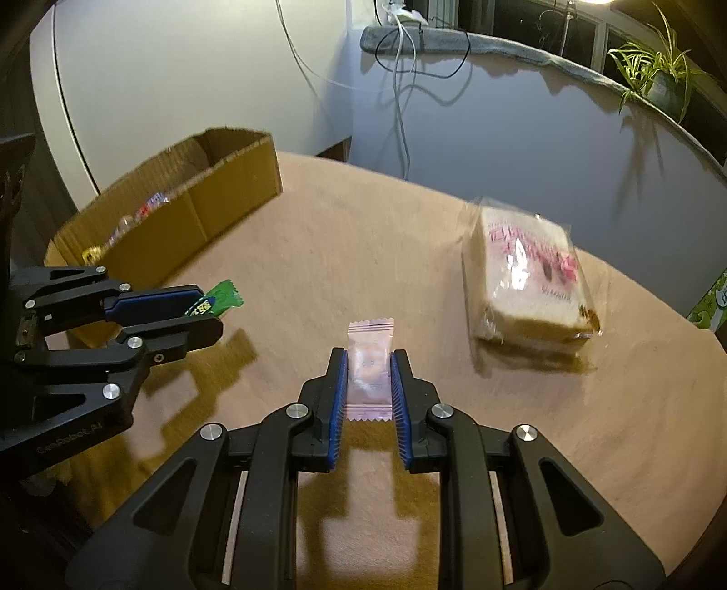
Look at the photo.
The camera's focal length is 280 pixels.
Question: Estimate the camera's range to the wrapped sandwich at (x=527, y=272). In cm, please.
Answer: 15.2 cm.

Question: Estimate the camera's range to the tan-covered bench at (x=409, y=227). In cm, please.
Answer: 23.0 cm.

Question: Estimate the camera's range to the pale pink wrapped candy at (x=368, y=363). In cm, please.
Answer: 12.2 cm.

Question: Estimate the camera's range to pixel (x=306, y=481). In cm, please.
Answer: 11.1 cm.

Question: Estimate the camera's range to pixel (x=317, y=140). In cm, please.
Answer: 60.9 cm.

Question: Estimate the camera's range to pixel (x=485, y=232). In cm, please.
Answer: 17.3 cm.

